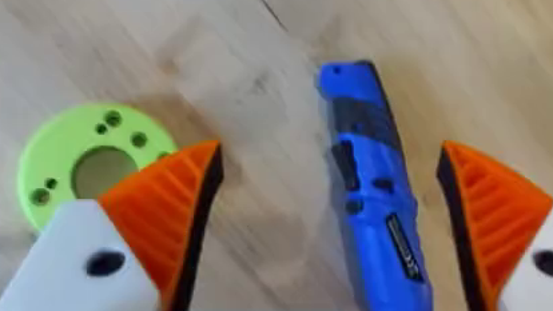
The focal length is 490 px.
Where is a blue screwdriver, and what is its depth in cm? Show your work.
Position in the image: (381, 207)
Endpoints: (347, 222), (416, 208)
Span in pixels = sqrt((416 - 347)^2 + (222 - 208)^2) = 70 px
Physical span ≈ 4.9 cm
Distance from the camera = focal length * physical span / span in pixels = 490 * 4.9 / 70 = 34.3 cm
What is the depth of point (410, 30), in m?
0.40
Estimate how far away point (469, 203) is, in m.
0.14
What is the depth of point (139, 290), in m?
0.11
